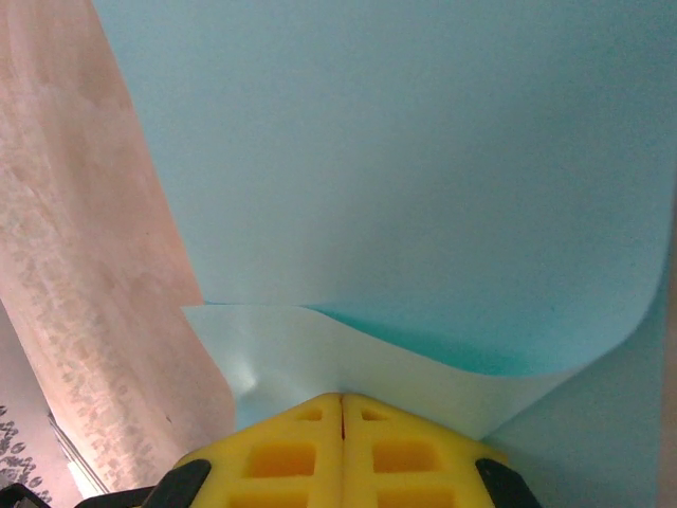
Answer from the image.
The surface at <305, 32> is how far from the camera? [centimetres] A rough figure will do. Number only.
6
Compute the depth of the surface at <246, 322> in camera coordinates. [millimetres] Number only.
108
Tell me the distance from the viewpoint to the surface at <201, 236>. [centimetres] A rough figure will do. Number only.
11
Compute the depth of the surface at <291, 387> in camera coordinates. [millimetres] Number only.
105
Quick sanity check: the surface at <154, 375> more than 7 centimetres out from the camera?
Yes
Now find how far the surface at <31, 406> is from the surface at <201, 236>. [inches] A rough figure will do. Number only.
23
